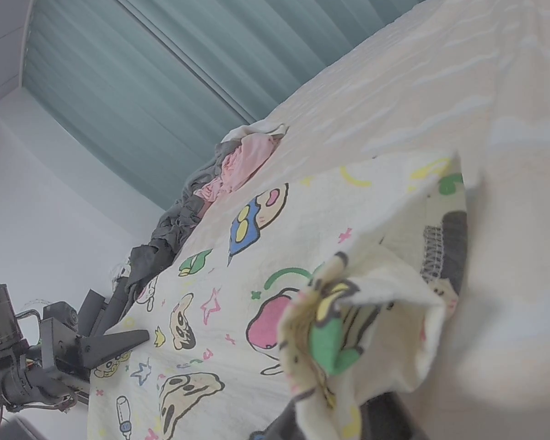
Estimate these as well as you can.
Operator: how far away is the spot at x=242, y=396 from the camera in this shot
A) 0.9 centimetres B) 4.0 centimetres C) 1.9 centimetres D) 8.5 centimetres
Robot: D) 8.5 centimetres
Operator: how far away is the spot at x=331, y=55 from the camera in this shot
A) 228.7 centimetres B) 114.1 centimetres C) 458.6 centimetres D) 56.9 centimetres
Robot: B) 114.1 centimetres
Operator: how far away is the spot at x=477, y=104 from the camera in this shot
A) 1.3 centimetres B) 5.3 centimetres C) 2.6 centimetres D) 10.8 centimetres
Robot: D) 10.8 centimetres
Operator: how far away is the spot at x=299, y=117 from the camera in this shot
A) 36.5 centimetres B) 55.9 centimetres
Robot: B) 55.9 centimetres
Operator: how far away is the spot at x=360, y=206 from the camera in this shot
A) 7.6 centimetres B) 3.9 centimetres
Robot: A) 7.6 centimetres
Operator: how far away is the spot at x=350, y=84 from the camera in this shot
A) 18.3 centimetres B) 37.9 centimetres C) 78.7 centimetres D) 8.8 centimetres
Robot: B) 37.9 centimetres
